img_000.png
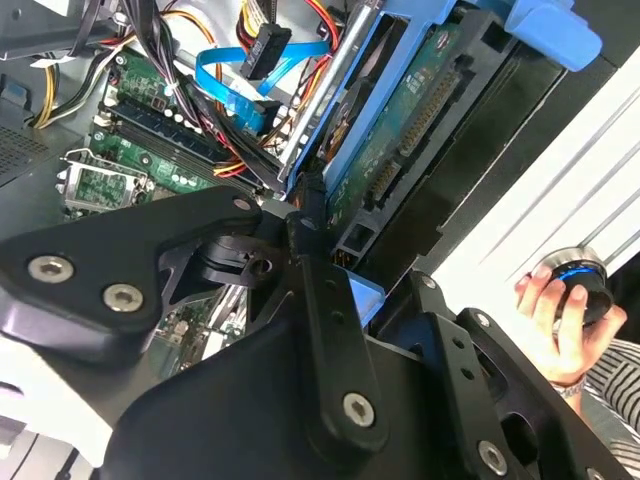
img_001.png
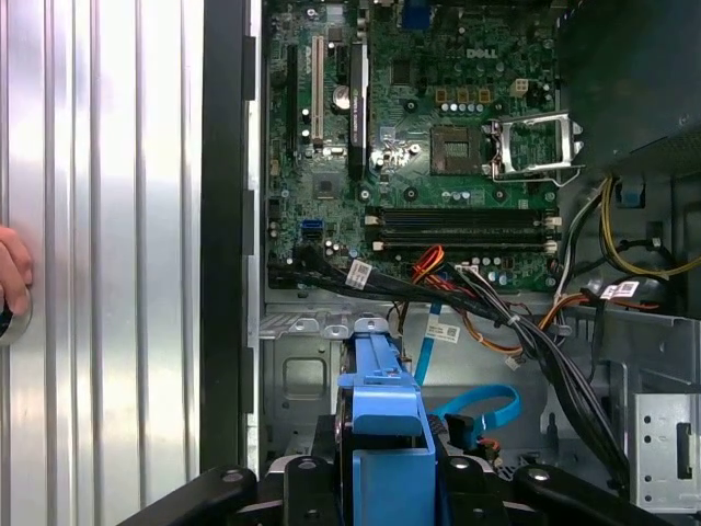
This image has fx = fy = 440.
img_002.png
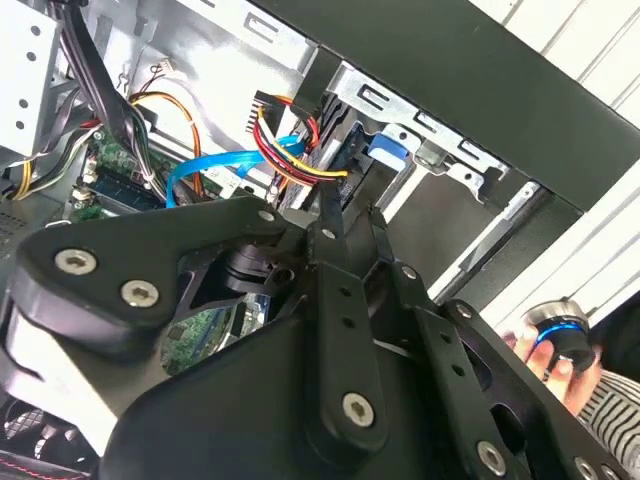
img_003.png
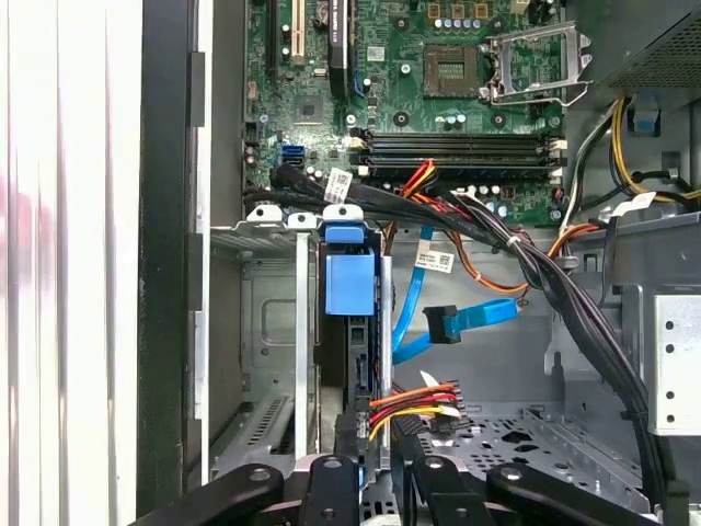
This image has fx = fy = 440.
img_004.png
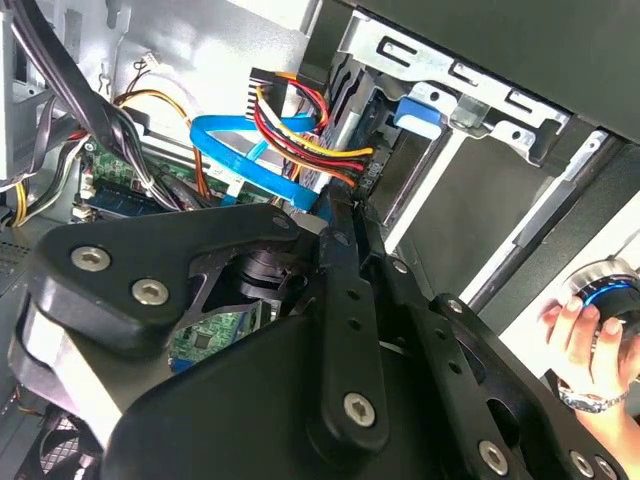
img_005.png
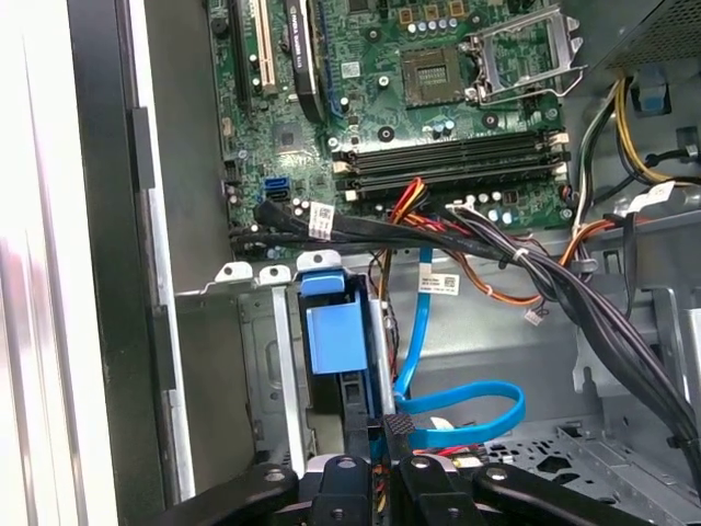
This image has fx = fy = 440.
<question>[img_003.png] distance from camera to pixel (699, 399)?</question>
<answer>roughly 0.186 m</answer>
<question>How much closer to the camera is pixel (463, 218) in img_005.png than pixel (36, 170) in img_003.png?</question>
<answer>0.084 m</answer>
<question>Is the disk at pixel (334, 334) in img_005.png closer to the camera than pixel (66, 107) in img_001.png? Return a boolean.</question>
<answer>true</answer>
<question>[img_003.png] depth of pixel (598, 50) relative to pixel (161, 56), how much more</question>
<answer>roughly 0.124 m</answer>
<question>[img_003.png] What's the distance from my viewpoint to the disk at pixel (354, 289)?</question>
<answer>roughly 0.190 m</answer>
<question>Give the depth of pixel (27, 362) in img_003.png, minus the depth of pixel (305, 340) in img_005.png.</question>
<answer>0.175 m</answer>
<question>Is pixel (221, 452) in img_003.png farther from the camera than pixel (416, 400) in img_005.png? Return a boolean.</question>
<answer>true</answer>
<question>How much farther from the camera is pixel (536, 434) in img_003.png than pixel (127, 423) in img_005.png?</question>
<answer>0.146 m</answer>
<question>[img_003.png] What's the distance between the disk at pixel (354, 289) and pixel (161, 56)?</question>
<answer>roughly 0.124 m</answer>
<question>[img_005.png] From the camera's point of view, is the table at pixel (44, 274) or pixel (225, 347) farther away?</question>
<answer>the table at pixel (44, 274)</answer>
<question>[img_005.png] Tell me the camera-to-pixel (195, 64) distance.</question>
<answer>roughly 0.282 m</answer>
